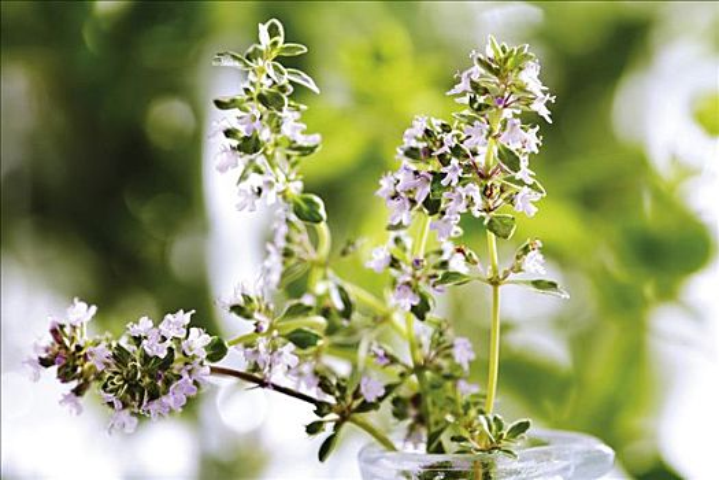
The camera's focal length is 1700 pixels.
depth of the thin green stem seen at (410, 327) Roughly 0.283 m.
